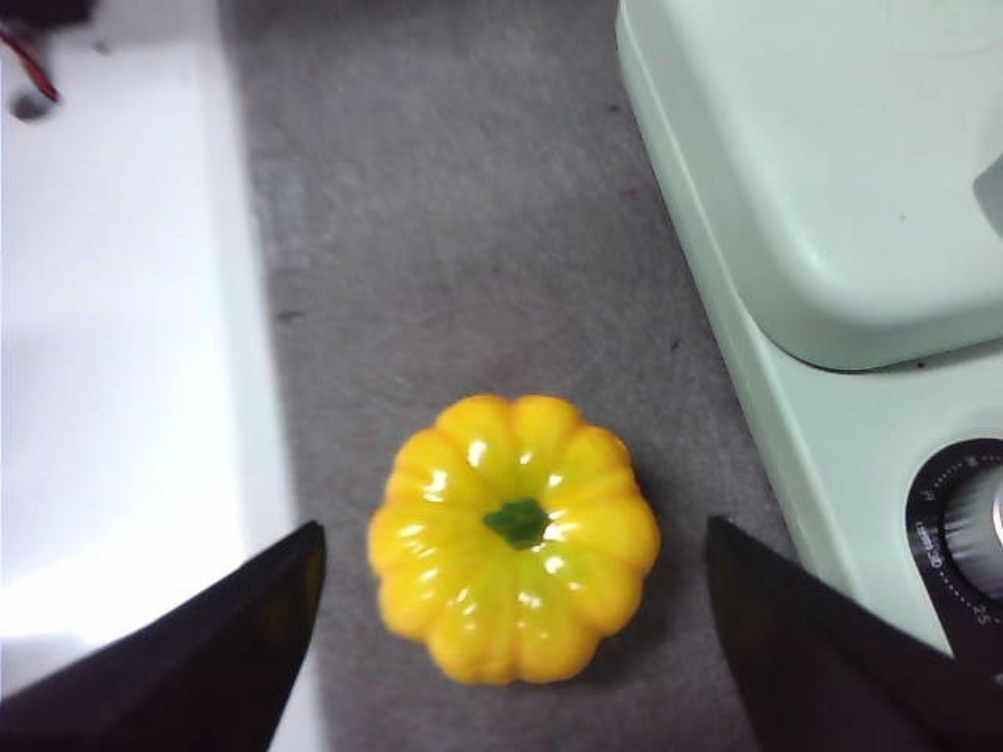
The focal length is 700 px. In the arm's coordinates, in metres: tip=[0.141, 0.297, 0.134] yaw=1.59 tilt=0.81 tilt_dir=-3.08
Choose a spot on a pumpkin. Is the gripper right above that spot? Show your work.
Pumpkin: pixel (513, 536)
Where the gripper would land: (523, 592)
Error right in the picture ≈ -0.003 m
Error up in the picture ≈ 0.014 m
Picture right, in the arm's axes = (cos(yaw), sin(yaw)) = (cos(1.59), sin(1.59)) = (-0.019, 1.000)
Picture up, in the arm's axes = (-sin(yaw), cos(yaw)) = (-1.000, -0.019)
Move = error right × picture right + error up × picture up = -0.003 × (-0.019, 1.000) + 0.014 × (-1.000, -0.019) = (-0.014, -0.003) m
Goal = tip + move = (0.141, 0.297) + (-0.014, -0.003) = (0.127, 0.294) m
Distance to move = √((-0.014)² + (-0.003)²) = 0.014 m
Lined up (within 0.02 m)? 0.014 < 0.02, so yes
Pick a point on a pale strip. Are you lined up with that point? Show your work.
Pale strip: pixel (127, 394)
Where the gripper would land: (523, 592)
Error right in the picture ≈ -0.142 m
Error up in the picture ≈ 0.074 m
Picture right, in the arm's axes = (cos(yaw), sin(yaw)) = (cos(1.59), sin(1.59)) = (-0.019, 1.000)
Picture up, in the arm's axes = (-sin(yaw), cos(yaw)) = (-1.000, -0.019)
Move = error right × picture right + error up × picture up = -0.142 × (-0.019, 1.000) + 0.074 × (-1.000, -0.019) = (-0.071, -0.143) m
Goal = tip + move = (0.141, 0.297) + (-0.071, -0.143) = (0.070, 0.154) m
Distance to move = √((-0.071)² + (-0.143)²) = 0.160 m
Lined up (within 0.02 m)? 0.160 ≥ 0.02, so no
